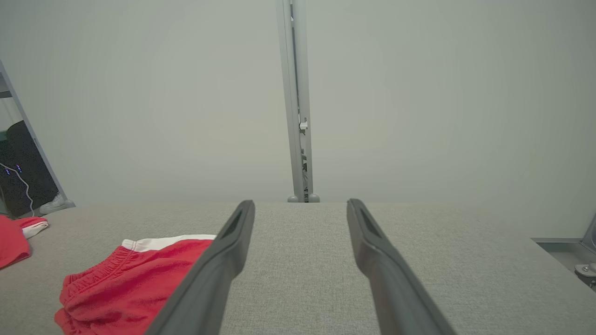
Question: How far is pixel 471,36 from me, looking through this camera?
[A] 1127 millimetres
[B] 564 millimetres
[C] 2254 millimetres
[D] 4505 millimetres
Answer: B

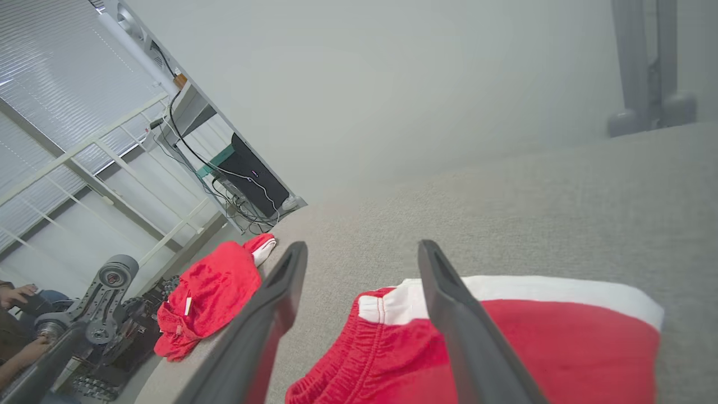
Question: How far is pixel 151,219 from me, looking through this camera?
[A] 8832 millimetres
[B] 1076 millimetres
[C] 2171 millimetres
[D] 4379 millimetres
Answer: C

